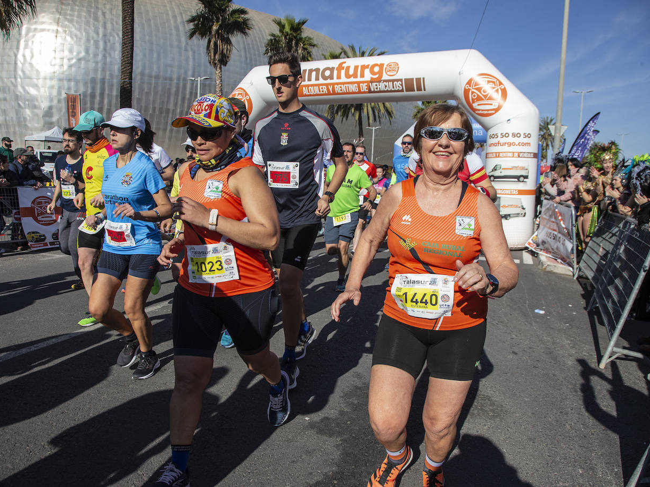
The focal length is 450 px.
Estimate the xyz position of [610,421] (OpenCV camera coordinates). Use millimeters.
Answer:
(1976, 1237, 3139)

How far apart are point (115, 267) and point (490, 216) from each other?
2.79 m

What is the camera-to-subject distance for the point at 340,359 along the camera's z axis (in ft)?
13.3

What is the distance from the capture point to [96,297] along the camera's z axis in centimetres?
341

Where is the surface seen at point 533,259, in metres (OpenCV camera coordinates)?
(4.51, 0.34, 9.81)

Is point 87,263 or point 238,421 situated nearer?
point 238,421

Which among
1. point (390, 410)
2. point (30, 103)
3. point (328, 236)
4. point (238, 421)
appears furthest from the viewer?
point (30, 103)

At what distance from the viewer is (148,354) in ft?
11.8

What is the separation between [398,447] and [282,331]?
272 centimetres

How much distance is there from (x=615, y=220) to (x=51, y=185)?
13.4 m

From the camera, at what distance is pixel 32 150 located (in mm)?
15220

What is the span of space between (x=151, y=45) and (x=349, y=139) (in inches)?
1054

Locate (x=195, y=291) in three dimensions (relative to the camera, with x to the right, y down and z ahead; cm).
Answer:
(-70, 26, 242)

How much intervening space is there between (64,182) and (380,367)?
503cm

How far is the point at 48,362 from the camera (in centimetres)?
378

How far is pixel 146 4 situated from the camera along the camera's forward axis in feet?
157

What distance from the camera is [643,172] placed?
19.4ft

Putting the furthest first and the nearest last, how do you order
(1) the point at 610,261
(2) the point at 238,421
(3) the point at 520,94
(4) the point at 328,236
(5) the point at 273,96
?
(5) the point at 273,96 > (3) the point at 520,94 > (4) the point at 328,236 > (1) the point at 610,261 > (2) the point at 238,421

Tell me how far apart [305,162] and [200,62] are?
5013cm

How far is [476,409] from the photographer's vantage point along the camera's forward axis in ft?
10.6

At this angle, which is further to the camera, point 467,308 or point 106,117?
point 106,117

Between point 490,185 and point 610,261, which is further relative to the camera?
point 610,261

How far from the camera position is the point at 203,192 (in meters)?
2.41
